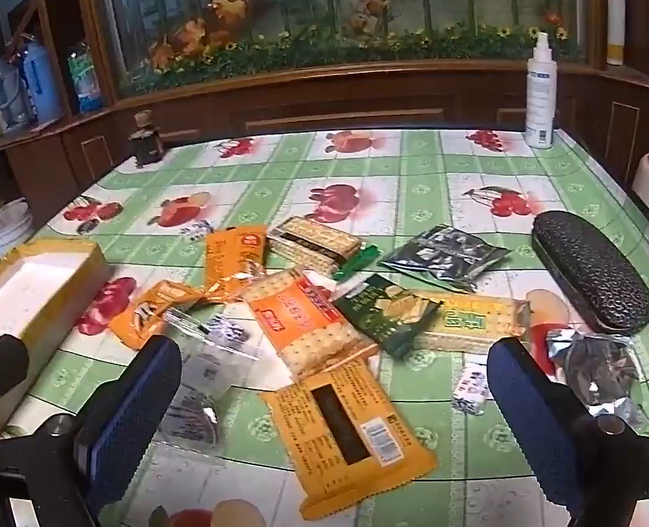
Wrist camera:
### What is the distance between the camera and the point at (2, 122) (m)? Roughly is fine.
1.29 meters

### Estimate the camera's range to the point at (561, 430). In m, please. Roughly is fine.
0.07 meters

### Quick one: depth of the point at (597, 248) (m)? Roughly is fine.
0.28 meters

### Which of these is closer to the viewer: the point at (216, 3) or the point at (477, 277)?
the point at (477, 277)

